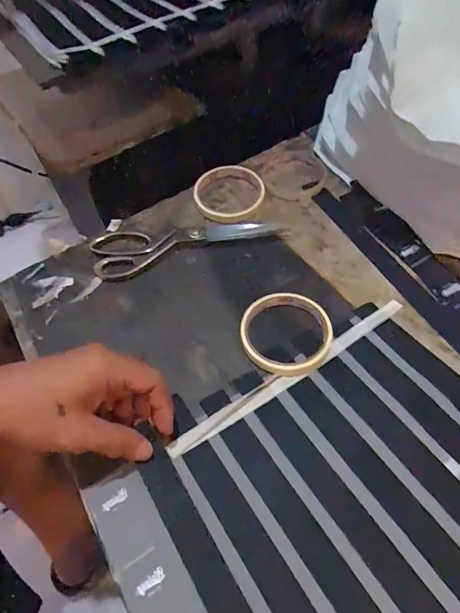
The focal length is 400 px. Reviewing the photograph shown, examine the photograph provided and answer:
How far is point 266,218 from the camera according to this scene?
0.485m

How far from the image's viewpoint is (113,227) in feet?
1.624

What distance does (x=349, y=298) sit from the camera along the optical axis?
418 millimetres

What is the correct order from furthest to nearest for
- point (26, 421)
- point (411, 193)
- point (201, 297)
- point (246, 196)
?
point (246, 196) → point (411, 193) → point (201, 297) → point (26, 421)

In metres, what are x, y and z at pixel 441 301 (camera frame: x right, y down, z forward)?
(0.219, -0.005, 0.412)

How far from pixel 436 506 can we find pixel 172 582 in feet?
0.665

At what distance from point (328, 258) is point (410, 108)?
0.165 metres

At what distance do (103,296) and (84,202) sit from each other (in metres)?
0.447

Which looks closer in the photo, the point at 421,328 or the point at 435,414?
the point at 435,414

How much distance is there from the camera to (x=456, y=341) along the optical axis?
0.385 meters

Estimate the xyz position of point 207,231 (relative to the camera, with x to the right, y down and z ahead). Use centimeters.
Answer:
(-2.6, -8.7, 46.3)

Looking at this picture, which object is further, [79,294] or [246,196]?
[246,196]

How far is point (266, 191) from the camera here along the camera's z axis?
51.2 cm

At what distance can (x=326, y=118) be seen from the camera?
56.3cm

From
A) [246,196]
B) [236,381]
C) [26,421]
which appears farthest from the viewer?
[246,196]

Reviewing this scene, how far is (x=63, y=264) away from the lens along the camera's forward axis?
0.456m

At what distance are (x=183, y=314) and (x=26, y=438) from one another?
0.190m

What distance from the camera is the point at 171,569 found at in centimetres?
28.1

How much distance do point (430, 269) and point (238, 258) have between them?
0.690 feet

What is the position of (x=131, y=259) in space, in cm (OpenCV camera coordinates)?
(-11.4, -5.4, 46.0)

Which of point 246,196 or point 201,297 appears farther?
point 246,196

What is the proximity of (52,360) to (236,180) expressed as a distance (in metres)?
0.340

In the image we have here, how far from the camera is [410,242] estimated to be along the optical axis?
0.458 metres
